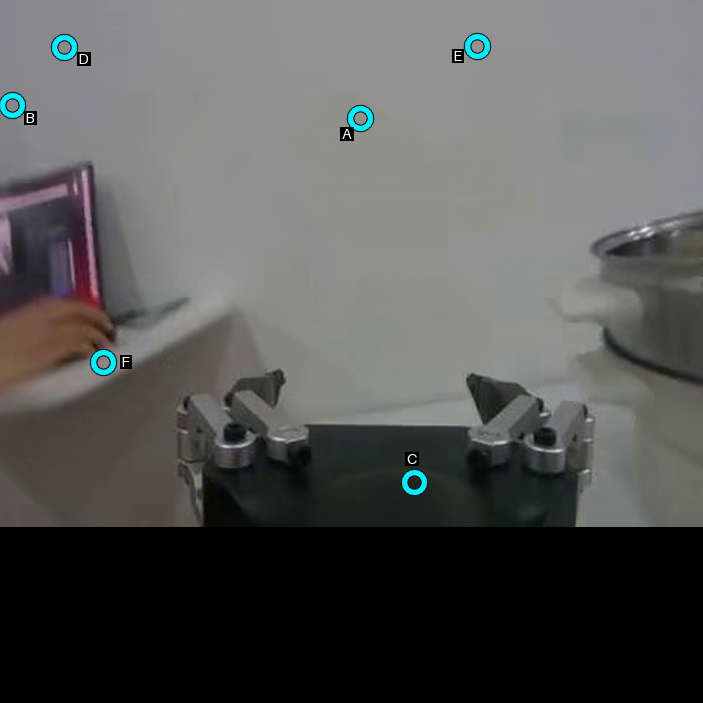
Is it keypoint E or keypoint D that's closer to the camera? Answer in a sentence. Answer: Keypoint E is nearer the lens.
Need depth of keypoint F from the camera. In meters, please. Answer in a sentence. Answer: I'd estimate 0.445 metres.
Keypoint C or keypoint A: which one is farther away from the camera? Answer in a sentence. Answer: The farther one is keypoint A.
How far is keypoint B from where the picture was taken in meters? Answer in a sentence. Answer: I'd say 0.778 metres.
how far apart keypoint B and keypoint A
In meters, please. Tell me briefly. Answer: Looks like 0.585 metres.
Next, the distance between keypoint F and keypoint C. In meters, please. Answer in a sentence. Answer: It comes to 0.399 metres.
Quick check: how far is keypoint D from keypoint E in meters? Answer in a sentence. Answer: They're about 0.638 metres apart.
